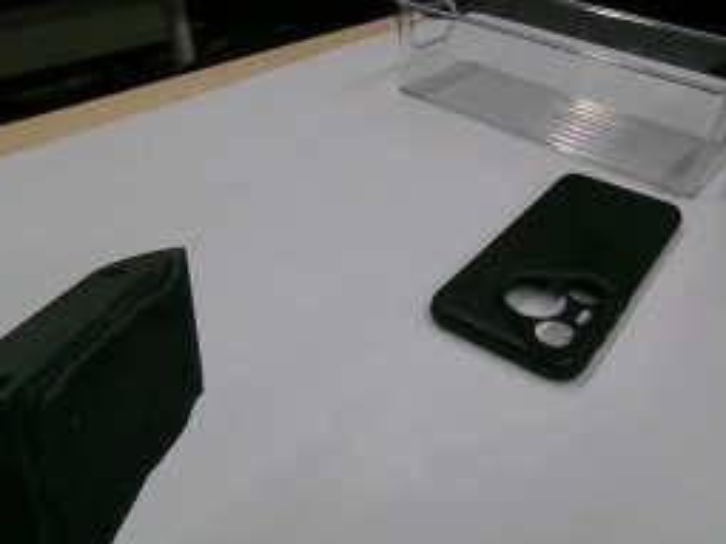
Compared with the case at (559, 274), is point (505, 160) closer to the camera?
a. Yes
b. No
b. No
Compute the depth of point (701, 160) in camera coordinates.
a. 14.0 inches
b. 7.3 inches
a. 14.0 inches
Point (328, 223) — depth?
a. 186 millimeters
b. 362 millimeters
b. 362 millimeters
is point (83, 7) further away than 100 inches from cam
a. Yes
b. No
b. No
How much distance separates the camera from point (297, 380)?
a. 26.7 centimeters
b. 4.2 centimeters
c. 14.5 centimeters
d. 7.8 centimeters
a. 26.7 centimeters
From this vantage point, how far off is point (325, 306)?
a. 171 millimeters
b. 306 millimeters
b. 306 millimeters
